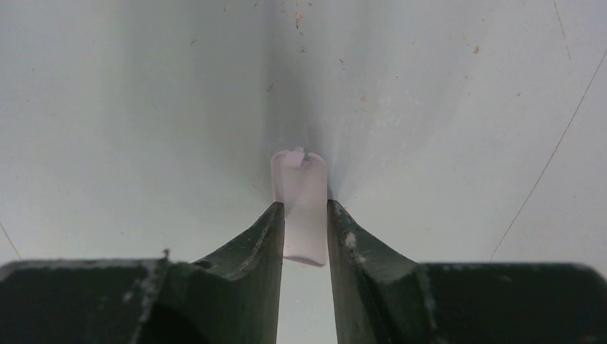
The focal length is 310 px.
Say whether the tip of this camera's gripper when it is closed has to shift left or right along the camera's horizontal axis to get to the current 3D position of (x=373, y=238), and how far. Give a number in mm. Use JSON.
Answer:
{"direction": "right", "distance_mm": 22}

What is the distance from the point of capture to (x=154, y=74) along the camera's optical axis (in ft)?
0.418

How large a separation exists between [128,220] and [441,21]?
16.8 cm

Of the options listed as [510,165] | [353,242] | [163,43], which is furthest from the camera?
[510,165]

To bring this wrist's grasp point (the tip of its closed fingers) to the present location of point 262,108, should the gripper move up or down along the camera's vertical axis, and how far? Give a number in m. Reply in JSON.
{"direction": "up", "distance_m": 0.045}

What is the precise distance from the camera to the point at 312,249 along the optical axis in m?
0.161

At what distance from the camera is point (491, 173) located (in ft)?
0.479

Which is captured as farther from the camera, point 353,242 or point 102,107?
point 102,107

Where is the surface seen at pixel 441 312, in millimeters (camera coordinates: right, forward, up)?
(14, 31, -14)

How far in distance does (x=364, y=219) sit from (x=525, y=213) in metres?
0.082

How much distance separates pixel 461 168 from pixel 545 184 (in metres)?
0.044

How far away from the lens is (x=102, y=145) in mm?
138

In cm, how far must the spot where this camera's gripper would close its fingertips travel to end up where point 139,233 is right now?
8.6

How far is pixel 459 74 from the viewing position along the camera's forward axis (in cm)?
12.9

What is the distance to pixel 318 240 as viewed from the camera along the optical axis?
0.520ft

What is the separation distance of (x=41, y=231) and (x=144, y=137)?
0.079 meters

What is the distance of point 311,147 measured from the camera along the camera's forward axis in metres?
0.140

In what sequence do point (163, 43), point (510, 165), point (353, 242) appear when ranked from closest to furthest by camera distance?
point (353, 242) < point (163, 43) < point (510, 165)

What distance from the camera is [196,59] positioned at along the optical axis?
12.6cm

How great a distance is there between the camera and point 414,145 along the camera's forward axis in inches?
5.53

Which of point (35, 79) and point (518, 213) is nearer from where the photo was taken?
point (35, 79)

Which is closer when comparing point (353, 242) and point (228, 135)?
point (353, 242)

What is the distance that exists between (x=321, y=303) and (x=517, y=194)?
0.386 feet

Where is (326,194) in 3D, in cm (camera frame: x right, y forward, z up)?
(1.0, 14.9, -1.0)

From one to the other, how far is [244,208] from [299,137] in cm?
4.5

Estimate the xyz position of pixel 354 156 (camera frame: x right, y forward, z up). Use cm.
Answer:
(2.2, 14.2, 0.8)

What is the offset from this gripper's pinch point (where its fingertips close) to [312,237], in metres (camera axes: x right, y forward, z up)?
(0.004, 0.008, -0.016)
